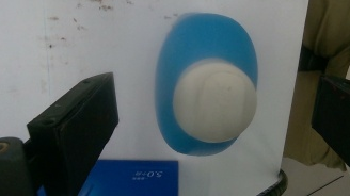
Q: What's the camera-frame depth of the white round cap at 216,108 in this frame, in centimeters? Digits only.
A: 8.1
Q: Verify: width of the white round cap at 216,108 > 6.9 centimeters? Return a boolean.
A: false
